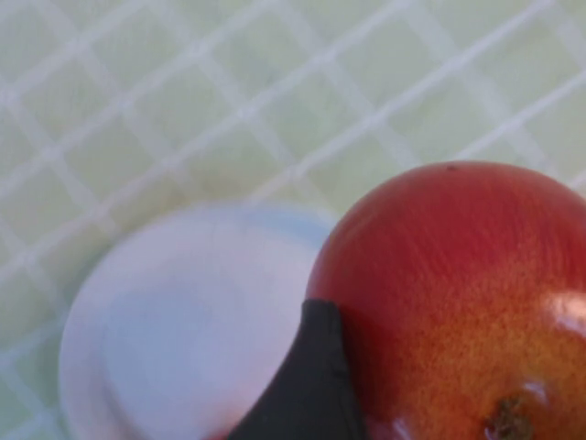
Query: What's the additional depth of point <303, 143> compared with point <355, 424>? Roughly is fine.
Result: Point <303, 143> sits 8 in further back.
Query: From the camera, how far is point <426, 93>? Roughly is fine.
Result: Roughly 10 in from the viewpoint.
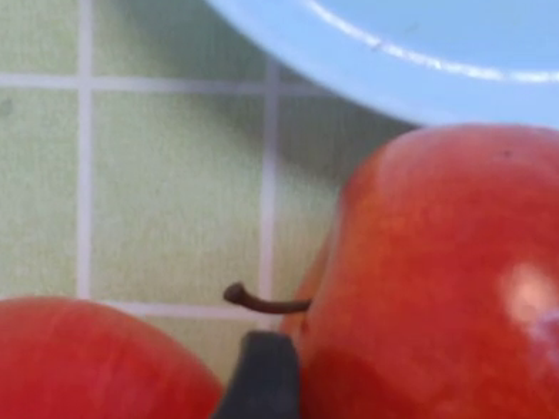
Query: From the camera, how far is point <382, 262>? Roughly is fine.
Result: Roughly 4 in from the viewpoint.
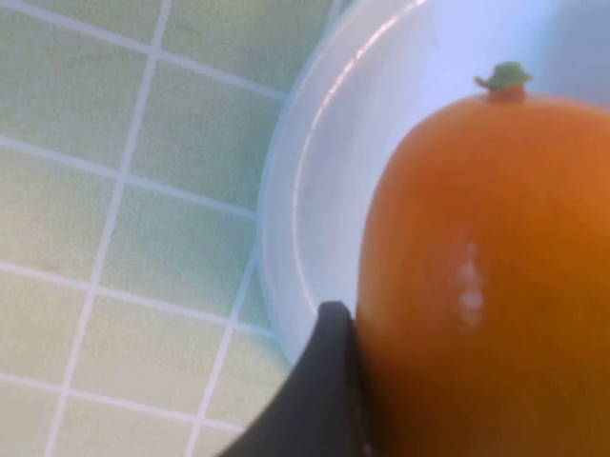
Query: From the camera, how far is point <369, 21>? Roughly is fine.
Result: Roughly 7 in from the viewpoint.
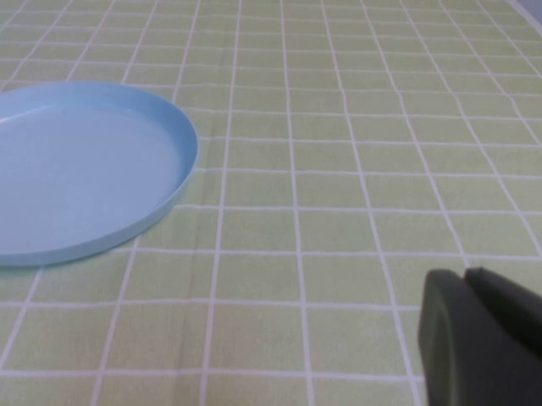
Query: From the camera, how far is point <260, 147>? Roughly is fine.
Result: Roughly 15 in from the viewpoint.
